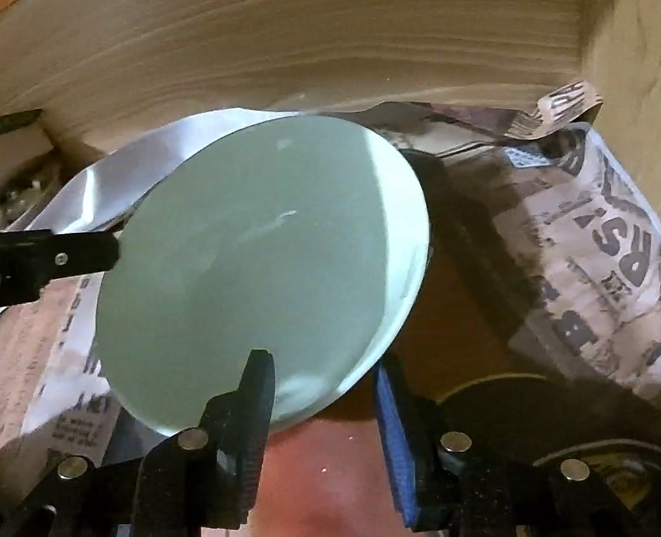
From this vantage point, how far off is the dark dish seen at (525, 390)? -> Approximately 13.9 cm
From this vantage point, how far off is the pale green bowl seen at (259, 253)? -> Approximately 19.3 cm
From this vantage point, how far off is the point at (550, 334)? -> Approximately 15.2 cm
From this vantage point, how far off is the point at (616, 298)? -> Approximately 15.5 cm
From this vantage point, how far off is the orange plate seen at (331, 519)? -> Approximately 12.3 cm
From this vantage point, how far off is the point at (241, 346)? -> Approximately 16.6 cm
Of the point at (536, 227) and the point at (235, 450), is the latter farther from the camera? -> Nope
